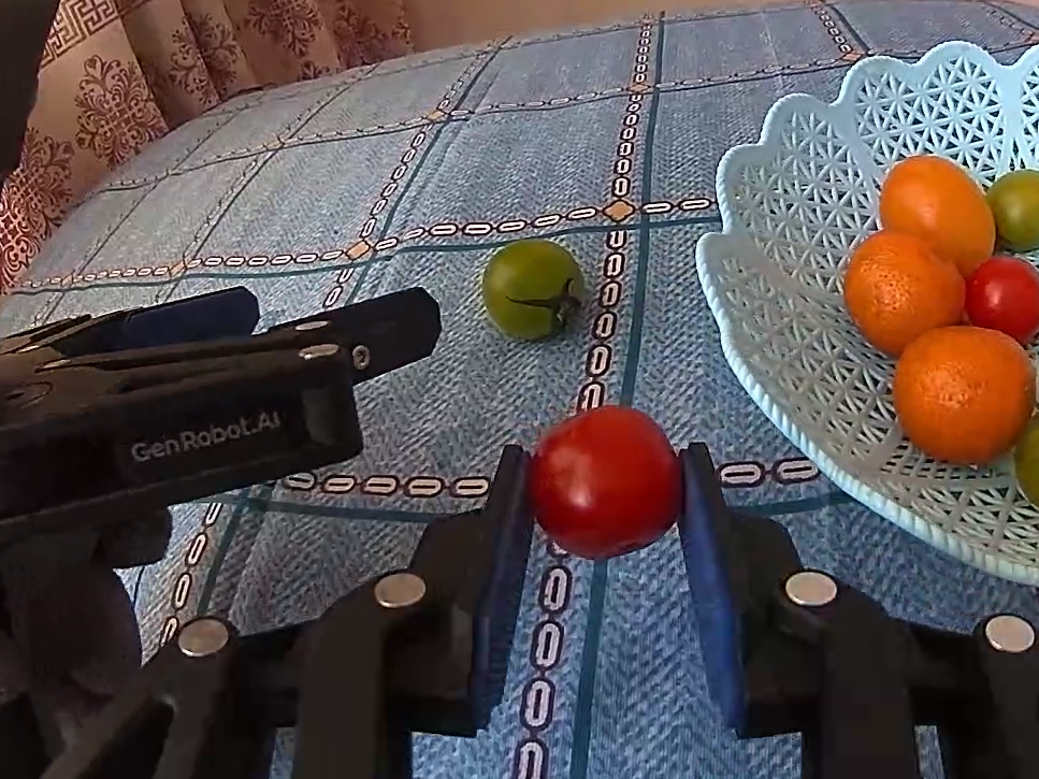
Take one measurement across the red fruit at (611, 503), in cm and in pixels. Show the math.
True size ~ 2.5 cm
Opposite edges: (584, 413), (626, 552)
Size in pixels = sqrt((626 - 584)**2 + (552 - 413)**2) = 145 px
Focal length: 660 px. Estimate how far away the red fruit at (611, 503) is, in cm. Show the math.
Depth = focal length * true size / size in pixels = 660 * 2.5 / 145 = 11.4 cm
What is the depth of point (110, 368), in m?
0.11
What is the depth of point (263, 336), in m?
0.12
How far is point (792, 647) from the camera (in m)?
0.07
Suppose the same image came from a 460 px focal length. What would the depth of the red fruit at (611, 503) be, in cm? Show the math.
Depth = focal length * true size / size in pixels = 460 * 2.5 / 145 = 7.9 cm
